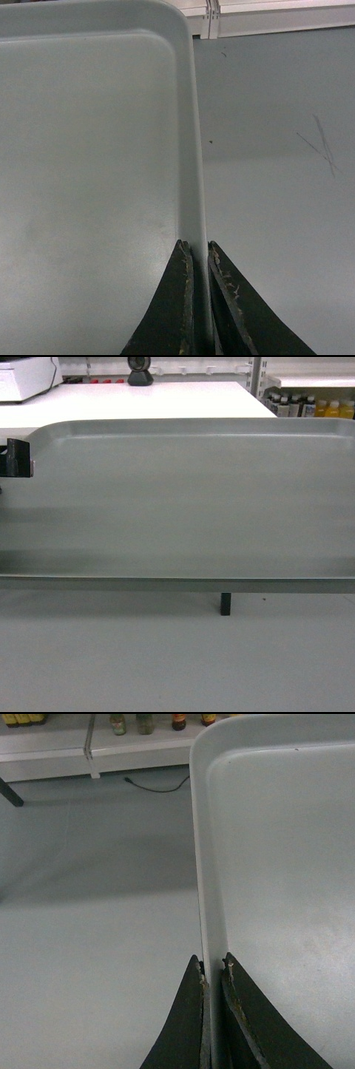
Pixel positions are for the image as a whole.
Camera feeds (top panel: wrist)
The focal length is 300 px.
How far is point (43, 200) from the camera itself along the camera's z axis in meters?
0.116

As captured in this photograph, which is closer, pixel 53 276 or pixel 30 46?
pixel 53 276

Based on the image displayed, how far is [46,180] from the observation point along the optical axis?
120 mm

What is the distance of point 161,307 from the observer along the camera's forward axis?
2.65 inches

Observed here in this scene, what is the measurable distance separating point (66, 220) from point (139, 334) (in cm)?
6.4

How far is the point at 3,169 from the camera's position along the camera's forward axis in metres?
0.122

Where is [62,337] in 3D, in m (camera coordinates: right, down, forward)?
(-0.038, 0.052, 0.094)

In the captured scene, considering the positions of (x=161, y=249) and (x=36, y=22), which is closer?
(x=161, y=249)

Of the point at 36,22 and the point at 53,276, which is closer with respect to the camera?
the point at 53,276

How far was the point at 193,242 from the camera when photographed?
0.304 feet

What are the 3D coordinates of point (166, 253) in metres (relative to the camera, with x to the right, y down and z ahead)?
(-0.004, 0.027, 0.104)

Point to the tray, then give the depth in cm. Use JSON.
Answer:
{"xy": [56, 184], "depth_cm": 12.0}

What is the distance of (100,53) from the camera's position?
15.2 centimetres

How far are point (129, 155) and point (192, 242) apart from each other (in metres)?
0.052

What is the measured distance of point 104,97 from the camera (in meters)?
0.141

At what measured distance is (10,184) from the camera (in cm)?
11.9

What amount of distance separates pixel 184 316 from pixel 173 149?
0.075m

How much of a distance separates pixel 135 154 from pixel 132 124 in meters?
0.017
